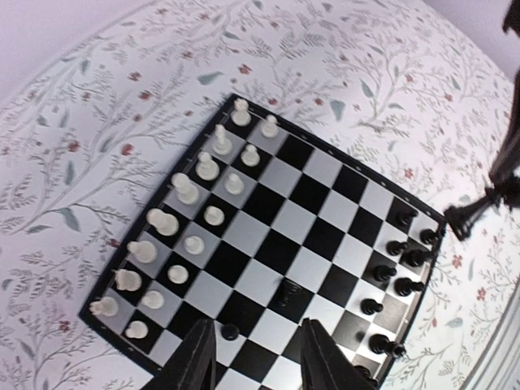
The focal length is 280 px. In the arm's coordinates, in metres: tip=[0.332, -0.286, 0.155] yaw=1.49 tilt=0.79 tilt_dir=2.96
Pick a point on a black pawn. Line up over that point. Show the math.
Black pawn: pixel (231, 331)
Going straight down, the gripper lands at: (243, 305)
Gap right in the image ≈ -0.011 m
Gap up in the image ≈ -0.023 m
Image right, in the arm's axes = (cos(yaw), sin(yaw)) = (cos(1.49), sin(1.49)) = (0.081, 0.997)
Image up, in the arm's axes = (-sin(yaw), cos(yaw)) = (-0.997, 0.081)
Move = gap right × image right + gap up × image up = -0.011 × (0.081, 0.997) + (-0.023) × (-0.997, 0.081) = (0.022, -0.013) m
New position = tip + move = (0.332, -0.286) + (0.022, -0.013) = (0.354, -0.299) m
Distance to move = √(0.022² + (-0.013)²) = 0.026 m
Lined up already (within 0.02 m)? 0.026 ≥ 0.02, so no
